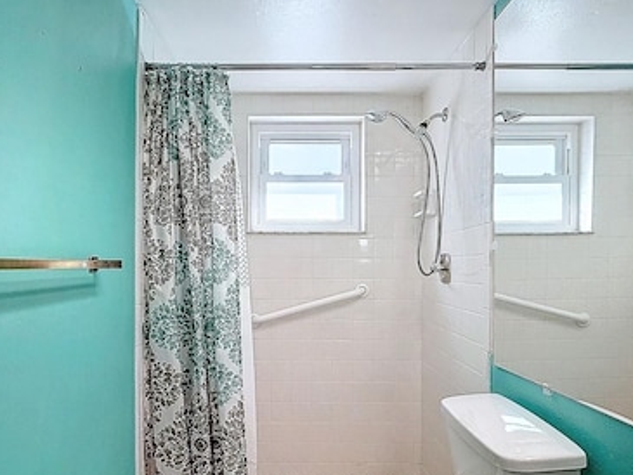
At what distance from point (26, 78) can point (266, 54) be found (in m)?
1.45

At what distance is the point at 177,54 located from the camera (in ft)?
7.96

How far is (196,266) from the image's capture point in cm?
200

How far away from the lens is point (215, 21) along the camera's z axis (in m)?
2.10

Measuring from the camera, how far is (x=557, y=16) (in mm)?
1615

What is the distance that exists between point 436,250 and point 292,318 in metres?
0.82

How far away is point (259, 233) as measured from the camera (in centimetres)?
282

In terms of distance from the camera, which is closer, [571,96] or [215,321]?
[571,96]

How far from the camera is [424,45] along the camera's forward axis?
239cm

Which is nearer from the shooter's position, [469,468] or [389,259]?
[469,468]

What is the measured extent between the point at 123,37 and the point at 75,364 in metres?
1.11

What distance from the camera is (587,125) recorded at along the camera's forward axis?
145 cm

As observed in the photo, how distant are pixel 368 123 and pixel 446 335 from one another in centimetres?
118

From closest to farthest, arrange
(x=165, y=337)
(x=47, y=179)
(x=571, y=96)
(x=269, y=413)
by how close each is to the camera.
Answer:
(x=47, y=179)
(x=571, y=96)
(x=165, y=337)
(x=269, y=413)

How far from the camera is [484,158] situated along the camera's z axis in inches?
80.5

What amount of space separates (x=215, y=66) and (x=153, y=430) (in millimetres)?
1426

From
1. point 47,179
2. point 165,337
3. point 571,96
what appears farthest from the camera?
point 165,337

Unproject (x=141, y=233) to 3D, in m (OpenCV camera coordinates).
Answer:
(-0.67, -0.01, 1.98)

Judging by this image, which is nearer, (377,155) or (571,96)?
(571,96)

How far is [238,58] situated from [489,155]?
1.20m

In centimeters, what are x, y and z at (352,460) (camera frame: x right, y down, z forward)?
(19, 120, 277)

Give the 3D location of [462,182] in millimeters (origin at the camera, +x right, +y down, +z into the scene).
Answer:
(604, -221, 2295)

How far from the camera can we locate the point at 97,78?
156cm
